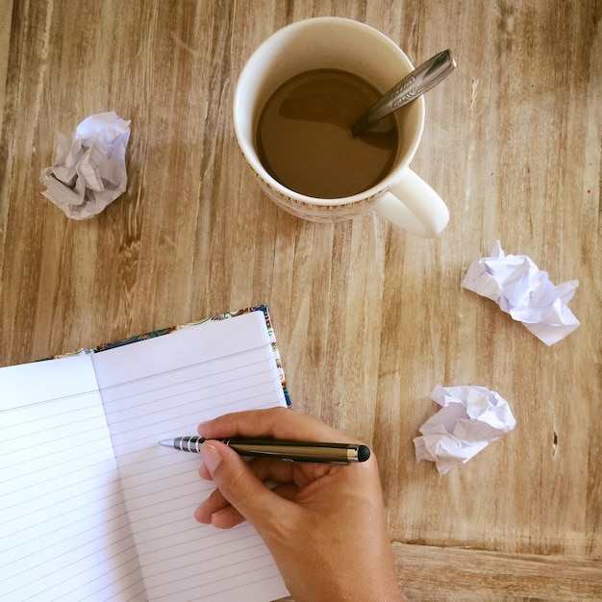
Can you estimate how far the black pen at <280, 449> is from the surface at <80, 81>, in meters? Digits only.
0.258
Compare the white crumpled paper at <524, 293> with the white ceramic coffee mug: which one is closer to the camera?
white ceramic coffee mug
What's the distance between the surface at <601, 418> and the metal spoon at <408, 89>, in meters? Digits only.
0.246
Can you tell how much farther the camera is from the black pen at <280, 449> than from the metal spoon at <408, 89>, in meters? Digits only.
0.060
Looking at this photo, what's the depth of the surface at <516, 255>, in meters? Digits only.
0.503
Find the distance between the surface at <478, 163> and the camera. In meters, please. Digits only.
0.505
At what distance from the camera does the surface at <80, 81> appear, in meters? Digits only.
0.509
